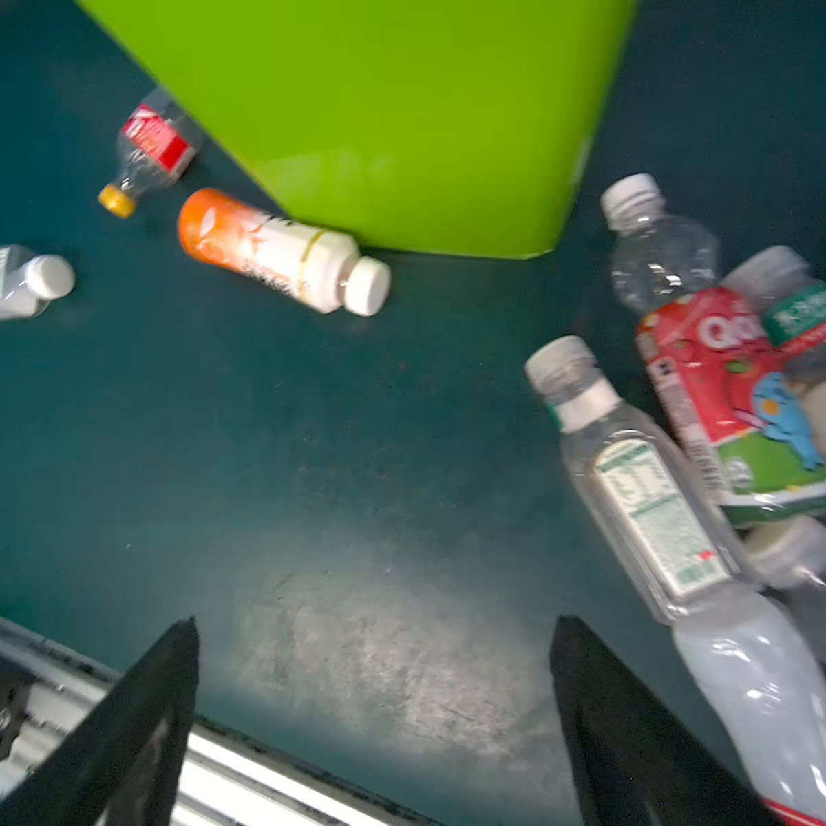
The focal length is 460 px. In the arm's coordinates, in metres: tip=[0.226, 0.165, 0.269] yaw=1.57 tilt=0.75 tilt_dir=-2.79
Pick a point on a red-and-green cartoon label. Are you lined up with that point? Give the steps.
Red-and-green cartoon label: pixel (733, 399)
Going straight down, the gripper lands at: (470, 537)
Gap right in the picture: about 0.150 m
Gap up in the picture: about 0.074 m
Picture right, in the arm's axes = (cos(yaw), sin(yaw)) = (cos(1.57), sin(1.57)) = (0.001, 1.000)
Picture up, in the arm's axes = (-sin(yaw), cos(yaw)) = (-1.000, 0.001)
Move = gap right * picture right + gap up * picture up = 0.150 * (0.001, 1.000) + 0.074 * (-1.000, 0.001) = (-0.074, 0.150) m
Goal = tip + move = (0.226, 0.165) + (-0.074, 0.150) = (0.152, 0.315) m
Length of the move = sqrt((-0.074)^2 + 0.150^2) = 0.167 m
Lined up (within 0.02 m)? 0.167 >= 0.02, so no
